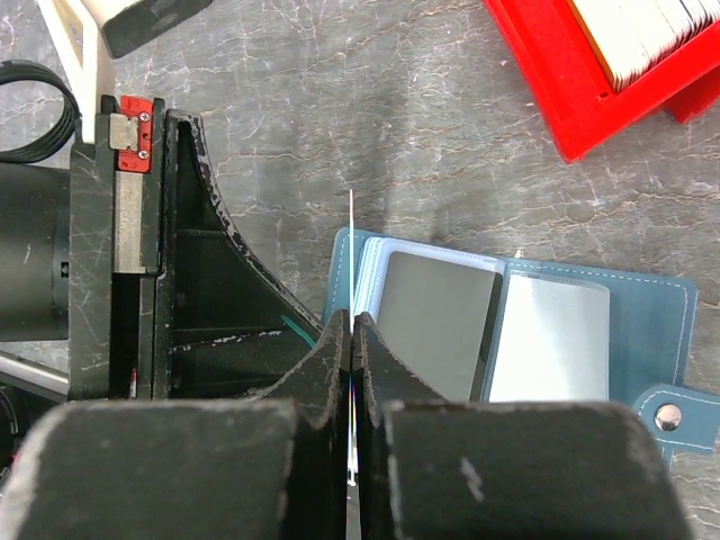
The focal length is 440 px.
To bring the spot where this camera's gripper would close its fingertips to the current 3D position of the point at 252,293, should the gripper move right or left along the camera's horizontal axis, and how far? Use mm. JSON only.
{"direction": "left", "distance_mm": 37}

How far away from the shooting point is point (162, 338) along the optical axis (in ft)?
0.46

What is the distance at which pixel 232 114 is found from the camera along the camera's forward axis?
266 millimetres

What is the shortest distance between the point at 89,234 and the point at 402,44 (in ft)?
0.62

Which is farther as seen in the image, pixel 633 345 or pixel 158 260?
pixel 633 345

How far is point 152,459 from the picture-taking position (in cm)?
3.1

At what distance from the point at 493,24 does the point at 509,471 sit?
244 mm

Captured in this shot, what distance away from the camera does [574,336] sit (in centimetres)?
19.3

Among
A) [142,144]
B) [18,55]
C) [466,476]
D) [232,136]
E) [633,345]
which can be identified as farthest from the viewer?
[18,55]

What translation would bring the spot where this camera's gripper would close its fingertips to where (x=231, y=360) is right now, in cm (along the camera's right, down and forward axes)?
(-4.6, 1.6, 1.6)

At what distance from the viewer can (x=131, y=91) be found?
0.29 metres

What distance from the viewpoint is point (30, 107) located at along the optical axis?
1.055 ft

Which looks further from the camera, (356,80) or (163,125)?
(356,80)

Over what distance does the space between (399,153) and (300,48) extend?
90 millimetres

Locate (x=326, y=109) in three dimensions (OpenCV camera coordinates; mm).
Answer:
(-18, -91, 247)

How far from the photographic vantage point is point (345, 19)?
0.812 feet

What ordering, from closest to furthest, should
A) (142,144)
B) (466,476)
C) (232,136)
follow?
1. (466,476)
2. (142,144)
3. (232,136)

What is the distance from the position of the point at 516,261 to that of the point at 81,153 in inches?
6.95

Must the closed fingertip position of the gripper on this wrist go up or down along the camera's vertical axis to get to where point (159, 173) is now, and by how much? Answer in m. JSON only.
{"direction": "up", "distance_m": 0.045}

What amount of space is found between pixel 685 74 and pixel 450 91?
0.11 metres

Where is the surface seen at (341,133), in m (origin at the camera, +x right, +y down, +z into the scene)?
(-0.009, -0.076, 0.243)

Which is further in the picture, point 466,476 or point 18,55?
point 18,55

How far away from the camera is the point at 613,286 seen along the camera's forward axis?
19.0 cm

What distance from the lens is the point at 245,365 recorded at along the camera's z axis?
16.9cm

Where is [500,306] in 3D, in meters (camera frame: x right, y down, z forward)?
(0.065, 0.016, 0.201)

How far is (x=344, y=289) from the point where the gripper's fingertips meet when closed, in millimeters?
82

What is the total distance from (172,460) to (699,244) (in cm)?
22.5
